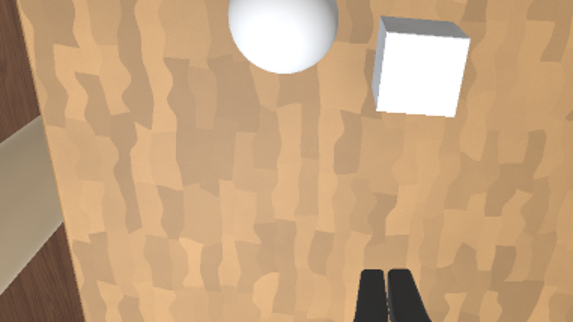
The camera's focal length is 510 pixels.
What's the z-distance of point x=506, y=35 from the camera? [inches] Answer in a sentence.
The camera is 7.8 inches from point x=506, y=35.

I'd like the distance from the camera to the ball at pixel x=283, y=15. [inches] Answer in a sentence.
It's about 6.5 inches away.

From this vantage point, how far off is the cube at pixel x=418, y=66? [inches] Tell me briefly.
Around 7.0 inches.

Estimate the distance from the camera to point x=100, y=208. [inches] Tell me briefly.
Estimated at 10.0 inches.

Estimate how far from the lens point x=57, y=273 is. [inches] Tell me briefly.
Estimated at 43.1 inches.

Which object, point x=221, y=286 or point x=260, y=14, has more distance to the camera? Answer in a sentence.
It would be point x=221, y=286.

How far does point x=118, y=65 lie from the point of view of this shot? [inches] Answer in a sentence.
It's about 8.7 inches away.

